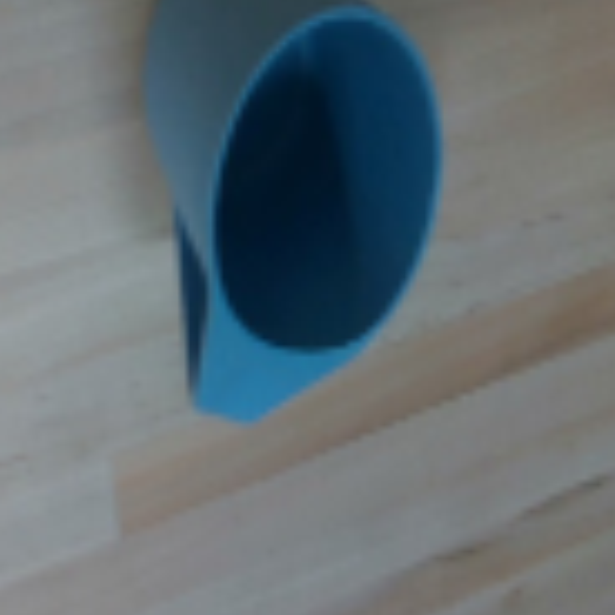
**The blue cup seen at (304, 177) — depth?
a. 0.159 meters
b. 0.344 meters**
b. 0.344 meters

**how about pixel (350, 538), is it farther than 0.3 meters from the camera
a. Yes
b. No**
a. Yes

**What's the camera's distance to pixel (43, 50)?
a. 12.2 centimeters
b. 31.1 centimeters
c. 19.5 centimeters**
b. 31.1 centimeters

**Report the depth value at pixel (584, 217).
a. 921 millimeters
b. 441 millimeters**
b. 441 millimeters

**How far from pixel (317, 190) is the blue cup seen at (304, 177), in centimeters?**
1.2 centimeters

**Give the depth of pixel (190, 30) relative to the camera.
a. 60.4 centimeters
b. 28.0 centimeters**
b. 28.0 centimeters

